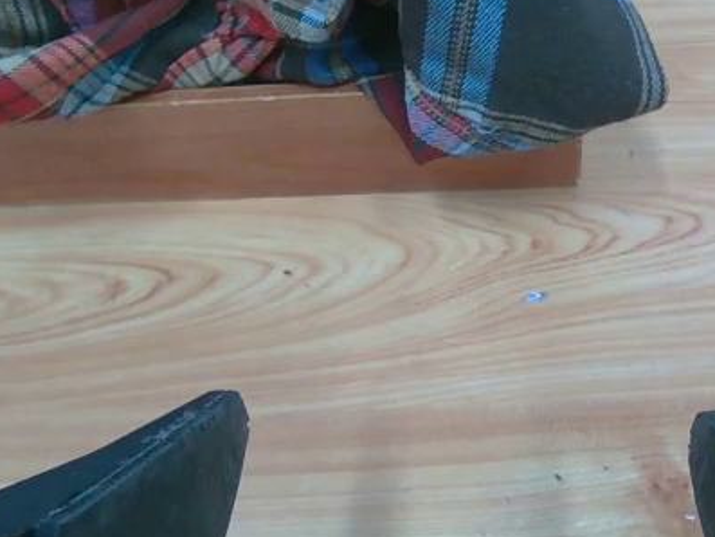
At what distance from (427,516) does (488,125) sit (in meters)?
0.11

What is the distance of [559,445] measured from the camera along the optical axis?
0.725 feet

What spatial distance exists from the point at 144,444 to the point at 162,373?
151 millimetres

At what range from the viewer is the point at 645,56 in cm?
21.4

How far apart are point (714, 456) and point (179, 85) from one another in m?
0.20

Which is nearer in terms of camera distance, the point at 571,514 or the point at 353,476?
the point at 571,514

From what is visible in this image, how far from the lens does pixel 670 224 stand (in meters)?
0.26

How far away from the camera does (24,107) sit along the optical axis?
0.24 metres

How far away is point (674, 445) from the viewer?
0.21 meters

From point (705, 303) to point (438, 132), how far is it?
101mm

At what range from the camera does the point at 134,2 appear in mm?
249

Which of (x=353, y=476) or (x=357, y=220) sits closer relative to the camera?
(x=353, y=476)

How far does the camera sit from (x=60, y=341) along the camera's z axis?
0.927ft

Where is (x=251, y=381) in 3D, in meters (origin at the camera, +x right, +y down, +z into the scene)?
(-0.033, 0.037, 0.257)

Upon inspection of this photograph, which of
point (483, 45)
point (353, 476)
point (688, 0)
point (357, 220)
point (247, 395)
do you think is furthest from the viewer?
point (688, 0)

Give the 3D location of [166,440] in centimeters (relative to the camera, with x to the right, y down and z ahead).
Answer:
(-2.8, 2.6, 12.0)

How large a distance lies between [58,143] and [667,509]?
0.23 meters

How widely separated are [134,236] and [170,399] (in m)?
0.07

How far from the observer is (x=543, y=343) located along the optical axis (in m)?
0.24

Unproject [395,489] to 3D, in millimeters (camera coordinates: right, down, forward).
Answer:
(11, 65, 225)

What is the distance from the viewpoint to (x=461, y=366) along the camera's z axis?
0.24 m

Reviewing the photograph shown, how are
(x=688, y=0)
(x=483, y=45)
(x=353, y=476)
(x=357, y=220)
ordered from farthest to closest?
(x=688, y=0)
(x=357, y=220)
(x=353, y=476)
(x=483, y=45)

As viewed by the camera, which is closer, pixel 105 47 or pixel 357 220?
pixel 105 47
